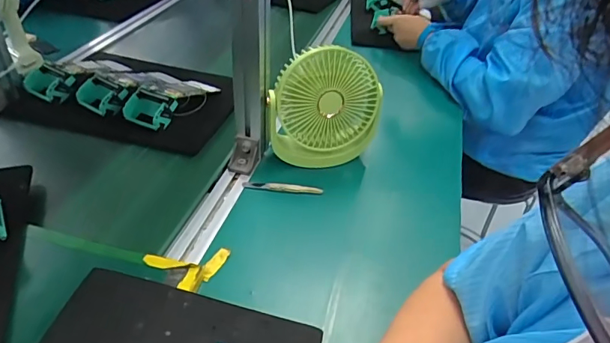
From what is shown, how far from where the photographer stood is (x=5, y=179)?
0.59m

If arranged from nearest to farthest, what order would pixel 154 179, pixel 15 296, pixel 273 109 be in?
pixel 15 296 < pixel 273 109 < pixel 154 179

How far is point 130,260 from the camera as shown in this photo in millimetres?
505

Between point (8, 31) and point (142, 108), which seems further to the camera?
point (8, 31)

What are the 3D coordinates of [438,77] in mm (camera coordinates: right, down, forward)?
(276, -194, 930)

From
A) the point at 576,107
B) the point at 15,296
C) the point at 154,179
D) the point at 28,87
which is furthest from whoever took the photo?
the point at 576,107

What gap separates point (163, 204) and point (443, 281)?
482 millimetres

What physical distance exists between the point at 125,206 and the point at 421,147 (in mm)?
594

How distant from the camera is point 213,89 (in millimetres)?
821

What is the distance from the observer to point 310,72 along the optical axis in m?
0.62

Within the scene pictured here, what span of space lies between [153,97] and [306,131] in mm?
267

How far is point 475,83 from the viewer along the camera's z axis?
848 millimetres

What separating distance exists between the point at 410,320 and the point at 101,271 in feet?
1.03

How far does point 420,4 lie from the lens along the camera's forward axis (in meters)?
1.14

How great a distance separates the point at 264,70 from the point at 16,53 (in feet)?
1.84

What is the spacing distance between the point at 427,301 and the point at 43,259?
0.41 meters

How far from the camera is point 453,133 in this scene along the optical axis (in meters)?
0.93

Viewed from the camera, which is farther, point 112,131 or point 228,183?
point 112,131

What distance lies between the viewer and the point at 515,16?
84.1 cm

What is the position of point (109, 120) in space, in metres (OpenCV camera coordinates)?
(-0.316, -0.082, 0.731)

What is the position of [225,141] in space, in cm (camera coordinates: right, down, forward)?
(-12.0, -4.5, 68.4)

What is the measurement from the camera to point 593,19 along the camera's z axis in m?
0.77

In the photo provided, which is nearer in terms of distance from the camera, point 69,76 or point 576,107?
point 69,76
